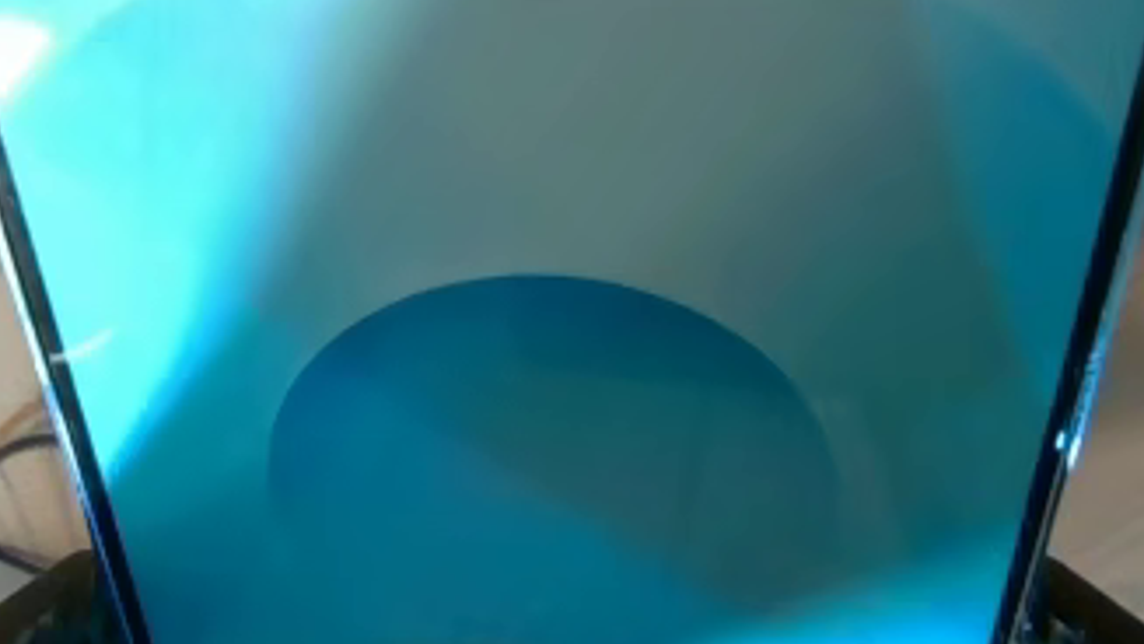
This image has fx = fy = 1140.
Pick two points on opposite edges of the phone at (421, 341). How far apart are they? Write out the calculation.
Actual size ≈ 7.2 cm
Edges: (33, 341), (1103, 341)
Size in the image = 1103 - 33 = 1070 px
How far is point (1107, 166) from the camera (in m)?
0.07
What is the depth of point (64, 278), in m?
0.08
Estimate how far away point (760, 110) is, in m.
0.07
